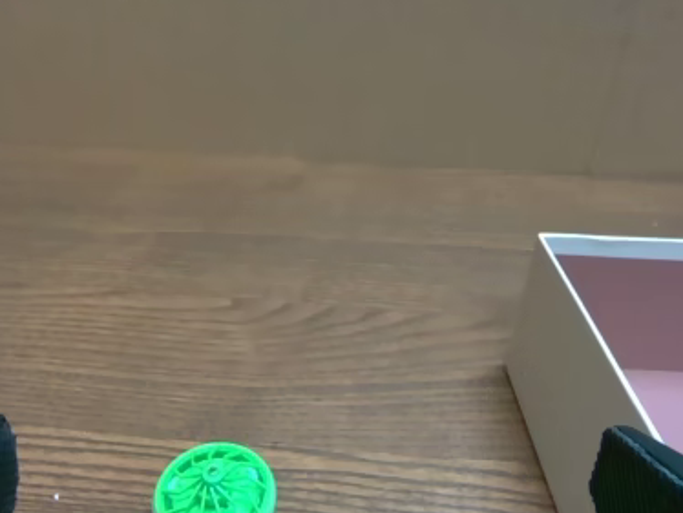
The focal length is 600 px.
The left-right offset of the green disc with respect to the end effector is 1.5 inches to the left.
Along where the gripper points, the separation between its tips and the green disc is 3.9 inches.
